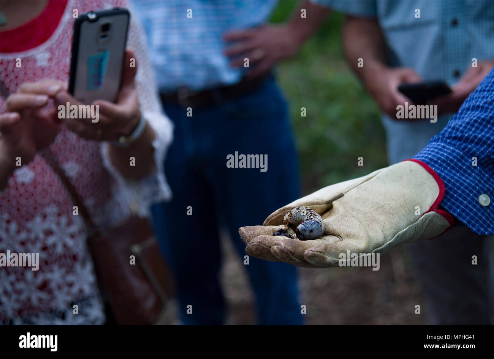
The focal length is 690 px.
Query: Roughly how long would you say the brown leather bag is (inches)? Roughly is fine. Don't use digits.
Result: thirteen inches
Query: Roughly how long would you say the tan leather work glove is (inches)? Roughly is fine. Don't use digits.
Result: ten inches
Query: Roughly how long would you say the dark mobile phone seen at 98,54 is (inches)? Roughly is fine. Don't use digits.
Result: five inches
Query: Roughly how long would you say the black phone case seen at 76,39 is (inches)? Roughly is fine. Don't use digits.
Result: five inches
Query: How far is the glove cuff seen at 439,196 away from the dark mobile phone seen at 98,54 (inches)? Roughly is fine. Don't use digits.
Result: twenty inches
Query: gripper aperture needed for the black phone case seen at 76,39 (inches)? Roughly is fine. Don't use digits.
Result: three inches
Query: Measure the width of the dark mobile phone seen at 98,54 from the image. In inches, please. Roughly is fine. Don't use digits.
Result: three inches
